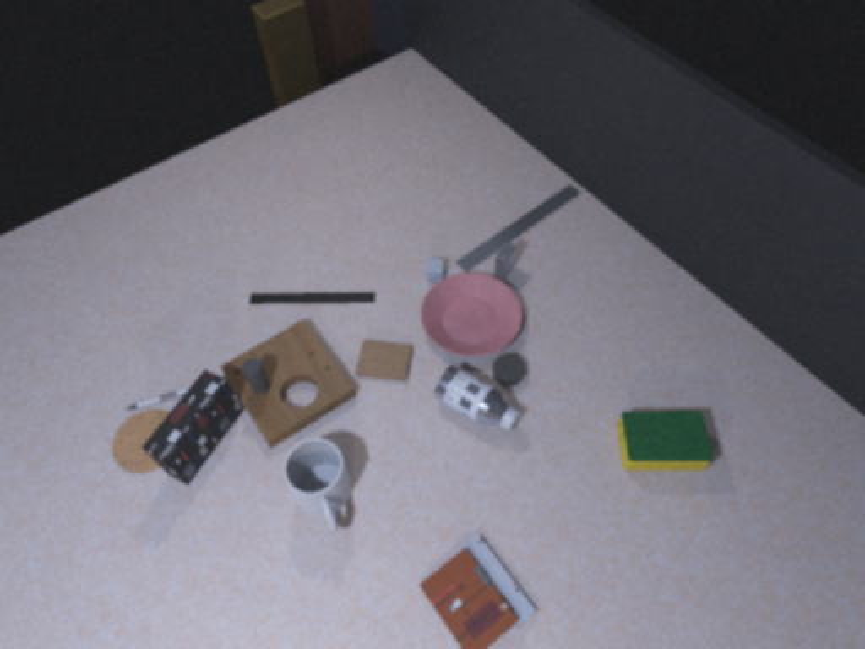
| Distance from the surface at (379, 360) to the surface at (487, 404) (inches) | 7.2 inches |
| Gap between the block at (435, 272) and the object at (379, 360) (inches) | 5.1 inches |
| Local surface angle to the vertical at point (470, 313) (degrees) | 90° |
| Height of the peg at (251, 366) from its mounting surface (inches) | 2.2 inches |
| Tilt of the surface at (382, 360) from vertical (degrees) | 90° |
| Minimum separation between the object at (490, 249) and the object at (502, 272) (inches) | 1.1 inches |
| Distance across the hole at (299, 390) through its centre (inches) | 2.1 inches |
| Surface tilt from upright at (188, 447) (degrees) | 0° |
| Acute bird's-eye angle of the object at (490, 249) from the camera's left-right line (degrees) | 40° |
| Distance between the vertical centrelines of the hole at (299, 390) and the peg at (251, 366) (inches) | 2.1 inches |
